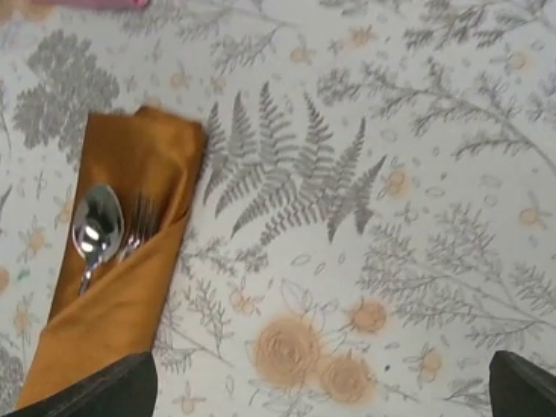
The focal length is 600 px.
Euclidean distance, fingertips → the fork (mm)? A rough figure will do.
271 mm
